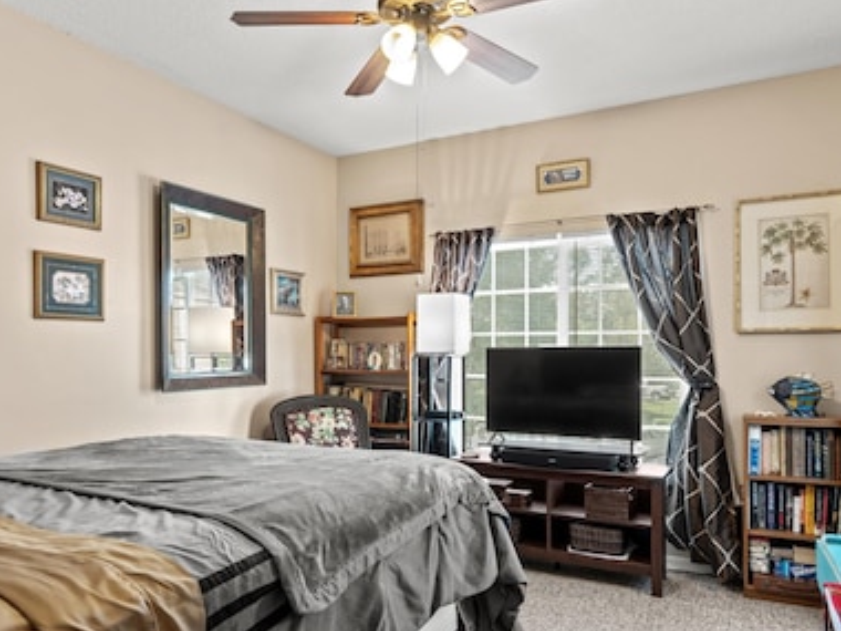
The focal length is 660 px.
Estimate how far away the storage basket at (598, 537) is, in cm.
358.0
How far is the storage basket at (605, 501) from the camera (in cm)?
354.3
